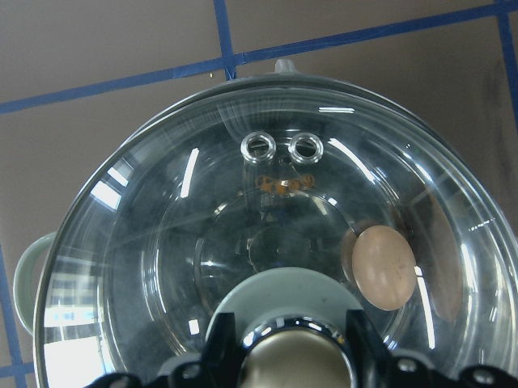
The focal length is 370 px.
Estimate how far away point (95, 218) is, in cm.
20.1
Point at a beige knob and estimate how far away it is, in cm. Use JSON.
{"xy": [293, 359], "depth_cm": 12.9}
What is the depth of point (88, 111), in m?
0.337
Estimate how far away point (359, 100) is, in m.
0.187
